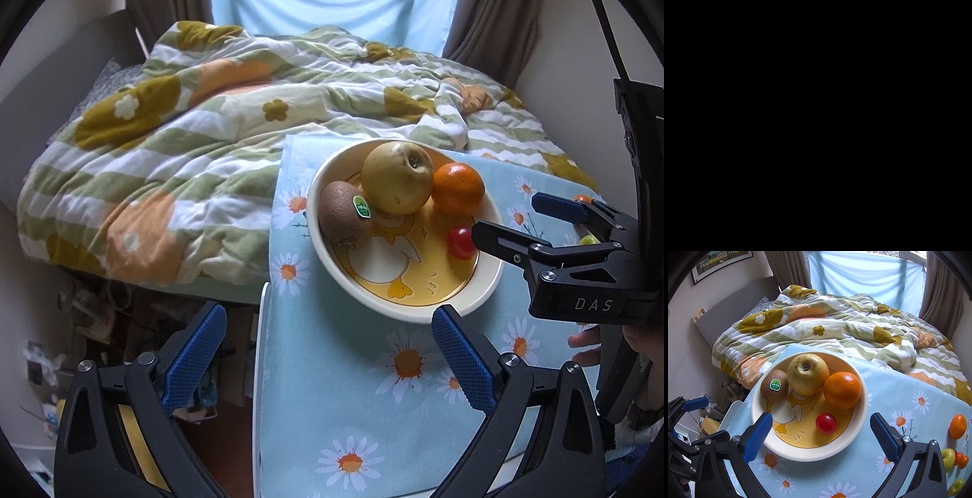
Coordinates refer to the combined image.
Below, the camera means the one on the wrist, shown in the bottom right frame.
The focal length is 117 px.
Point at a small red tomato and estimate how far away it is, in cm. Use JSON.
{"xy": [826, 423], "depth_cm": 15.6}
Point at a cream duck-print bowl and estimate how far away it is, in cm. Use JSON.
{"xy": [860, 427], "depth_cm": 14.2}
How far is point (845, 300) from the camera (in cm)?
68.1
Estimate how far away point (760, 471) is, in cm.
14.3
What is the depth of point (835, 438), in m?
0.162
